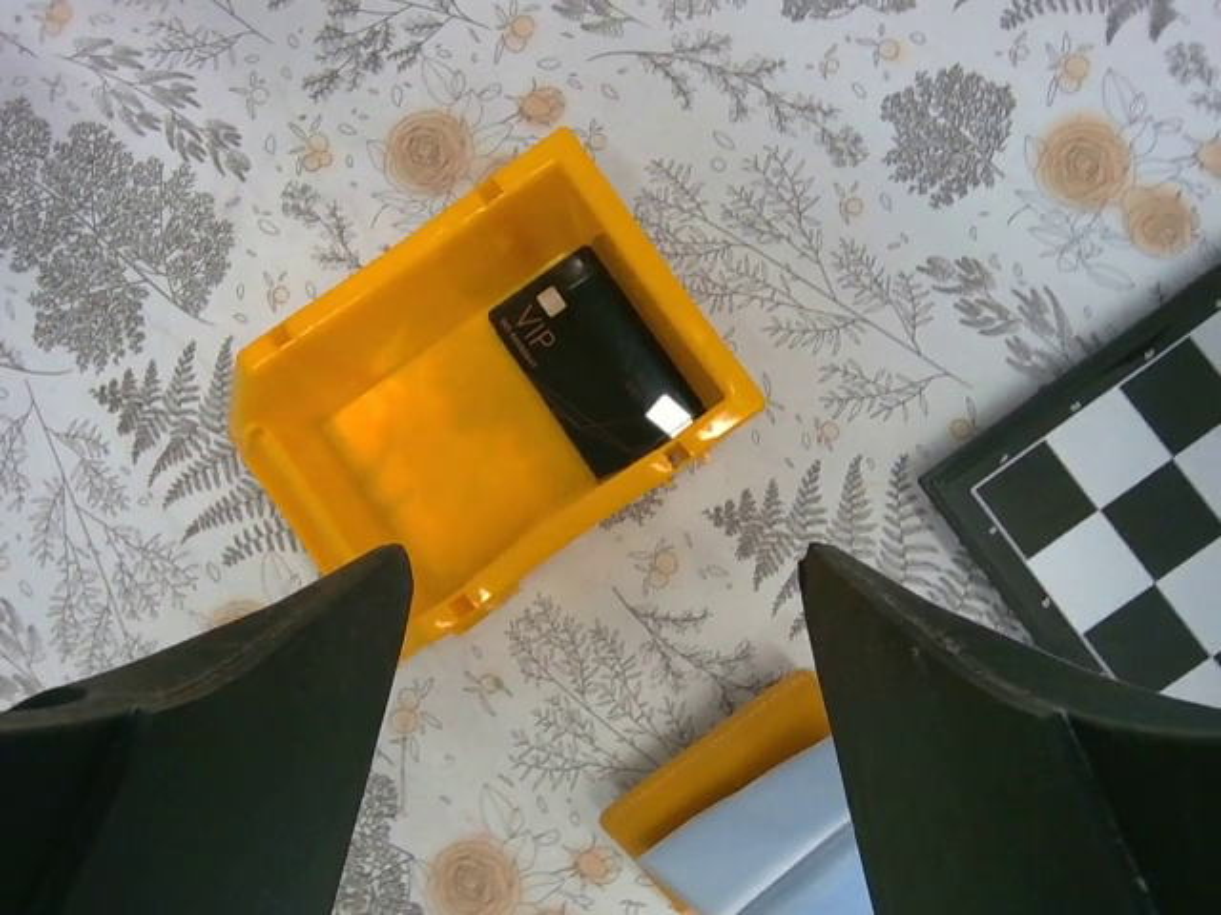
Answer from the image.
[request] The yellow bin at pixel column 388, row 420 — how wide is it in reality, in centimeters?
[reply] 11.6
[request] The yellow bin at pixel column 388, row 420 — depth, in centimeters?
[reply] 33.2
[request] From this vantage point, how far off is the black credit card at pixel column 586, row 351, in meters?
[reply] 0.319
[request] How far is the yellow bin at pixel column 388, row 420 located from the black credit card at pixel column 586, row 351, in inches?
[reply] 3.7
